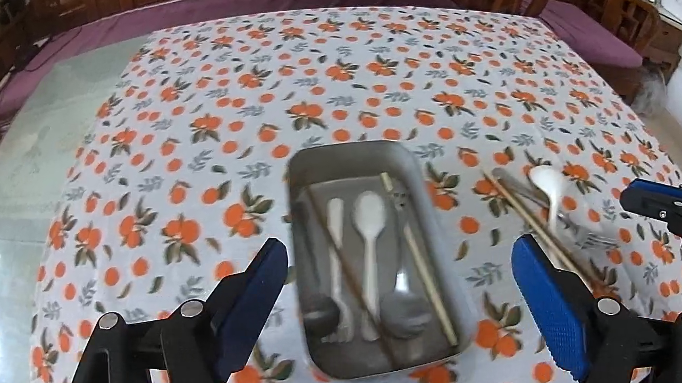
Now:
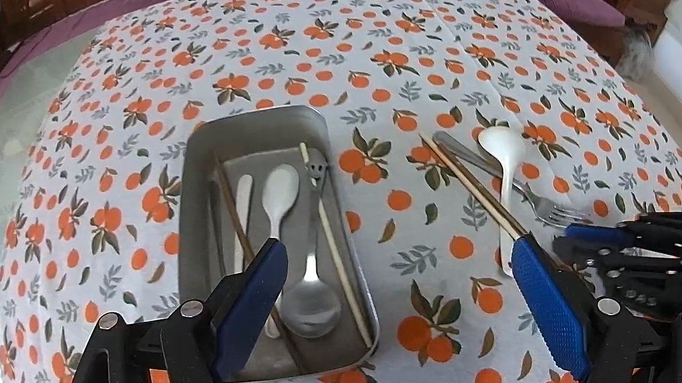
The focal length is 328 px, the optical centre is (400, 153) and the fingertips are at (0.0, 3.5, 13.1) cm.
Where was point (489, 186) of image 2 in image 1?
[539, 215]
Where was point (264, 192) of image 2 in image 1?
[356, 215]
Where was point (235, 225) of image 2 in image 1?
[330, 243]
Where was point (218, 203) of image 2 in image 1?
[308, 221]
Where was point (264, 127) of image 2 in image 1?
[354, 157]
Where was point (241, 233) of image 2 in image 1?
[337, 251]
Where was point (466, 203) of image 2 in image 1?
[522, 228]
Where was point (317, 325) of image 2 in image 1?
[413, 328]
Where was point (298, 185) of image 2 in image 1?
[385, 210]
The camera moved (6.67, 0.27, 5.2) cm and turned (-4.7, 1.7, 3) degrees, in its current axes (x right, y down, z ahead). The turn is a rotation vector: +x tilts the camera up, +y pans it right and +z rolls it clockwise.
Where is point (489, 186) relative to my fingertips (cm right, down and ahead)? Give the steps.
In image 1: (539, 215)
Lens distortion: too large to triangulate
Depth by eye ≈ 30.7 cm
Right of the camera ≈ 8.5 cm
Down from the camera ≈ 3.1 cm
From the fingertips = (right, down, depth) − fingertips = (8.5, 3.1, 30.7) − (0.0, 3.5, 13.1) = (8.5, -0.4, 17.6) cm
Between the fingers? no
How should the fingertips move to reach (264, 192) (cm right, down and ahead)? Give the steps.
In image 1: (356, 215)
Lens distortion: too large to triangulate
Depth by eye ≈ 26.0 cm
Right of the camera ≈ -11.6 cm
Down from the camera ≈ 3.3 cm
From the fingertips = (right, down, depth) − fingertips = (-11.6, 3.3, 26.0) − (0.0, 3.5, 13.1) = (-11.6, -0.2, 12.9) cm
Between the fingers? no
